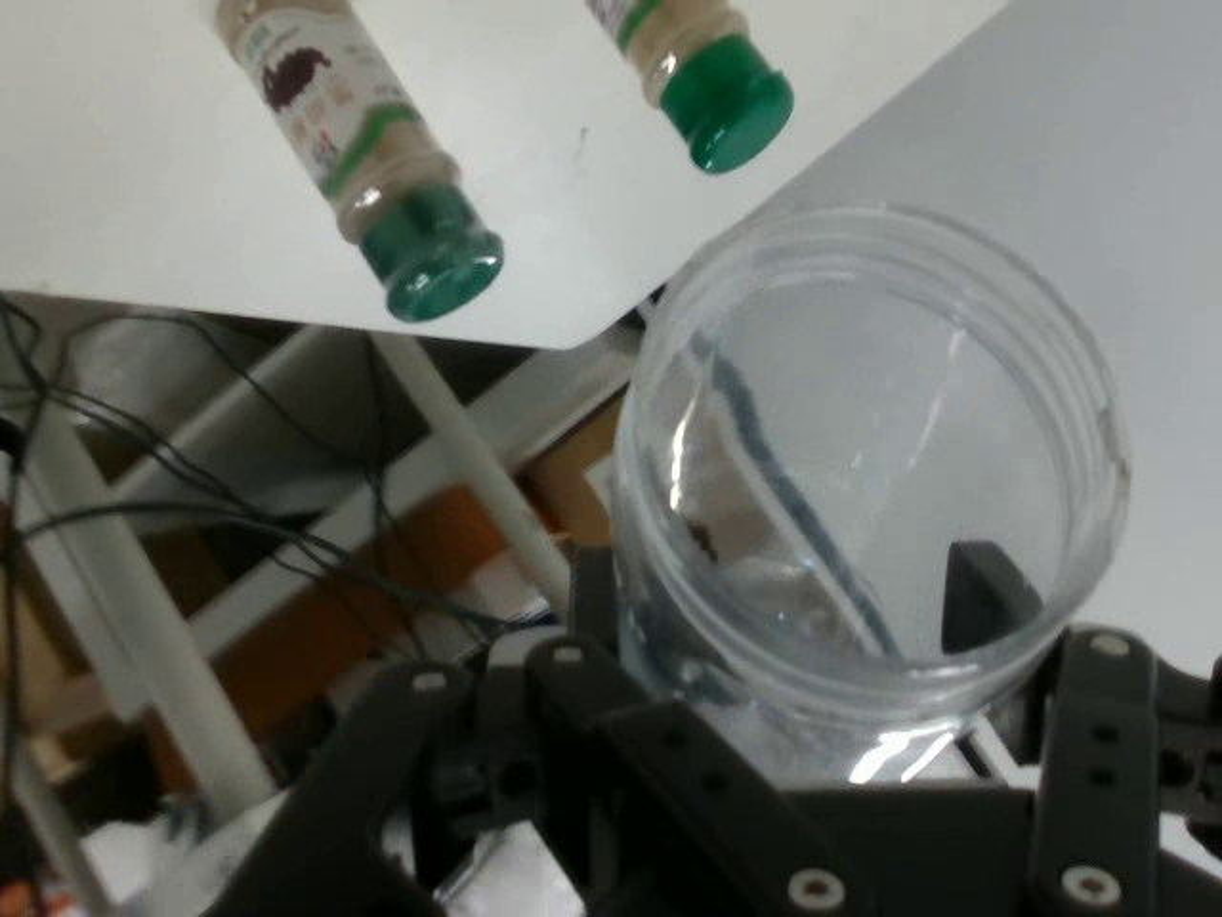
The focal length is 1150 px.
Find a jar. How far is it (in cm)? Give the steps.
Pixel: (354, 128)
Edges: (308, 172), (414, 107)
Span in pixels = sqrt((414 - 308)**2 + (172 - 107)**2) = 124 px
Physical span ~ 3.4 cm
Distance = focal length * physical span / span in pixels = 1150 * 3.4 / 124 = 31.5 cm
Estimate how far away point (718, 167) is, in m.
0.357
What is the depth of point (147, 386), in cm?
144.9
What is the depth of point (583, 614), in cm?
16.2
